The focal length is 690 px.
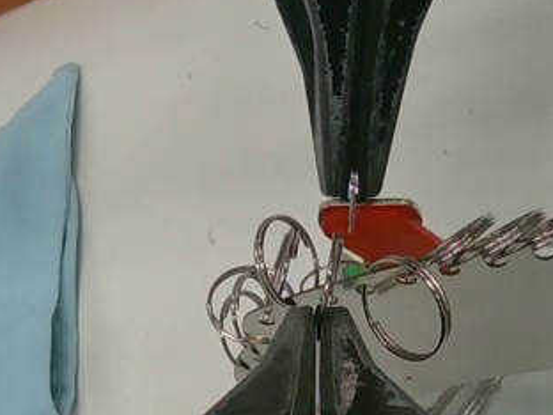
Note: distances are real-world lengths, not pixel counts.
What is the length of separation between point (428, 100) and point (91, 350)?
0.756ft

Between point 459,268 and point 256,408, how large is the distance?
6.2 centimetres

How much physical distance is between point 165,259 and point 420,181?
15.7 centimetres

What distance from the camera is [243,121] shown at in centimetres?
39.1

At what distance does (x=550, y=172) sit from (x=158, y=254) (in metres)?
0.22

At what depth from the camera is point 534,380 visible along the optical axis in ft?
0.73

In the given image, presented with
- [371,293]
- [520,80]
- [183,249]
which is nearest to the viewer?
[371,293]

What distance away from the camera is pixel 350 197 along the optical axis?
0.14 meters

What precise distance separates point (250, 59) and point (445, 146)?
6.18 inches

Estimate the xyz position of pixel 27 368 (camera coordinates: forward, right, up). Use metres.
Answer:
(0.380, -0.133, -0.087)

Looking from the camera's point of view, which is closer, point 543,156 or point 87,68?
point 543,156

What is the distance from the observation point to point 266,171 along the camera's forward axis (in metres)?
0.36

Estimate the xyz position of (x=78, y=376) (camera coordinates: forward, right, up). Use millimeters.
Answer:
(392, -110, -95)

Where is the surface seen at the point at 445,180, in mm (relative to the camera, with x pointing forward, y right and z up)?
(287, 71, 11)

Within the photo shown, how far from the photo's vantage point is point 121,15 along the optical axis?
539mm

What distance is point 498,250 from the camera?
0.432 ft

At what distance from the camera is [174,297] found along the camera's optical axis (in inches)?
14.48

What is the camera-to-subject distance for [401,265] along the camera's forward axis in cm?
13.8

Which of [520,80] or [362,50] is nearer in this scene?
[362,50]

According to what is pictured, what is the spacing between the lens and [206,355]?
1.102ft

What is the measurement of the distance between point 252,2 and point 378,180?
31.8 centimetres

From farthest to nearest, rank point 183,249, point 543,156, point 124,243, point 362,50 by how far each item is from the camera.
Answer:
1. point 124,243
2. point 183,249
3. point 543,156
4. point 362,50

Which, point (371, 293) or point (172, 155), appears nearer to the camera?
point (371, 293)
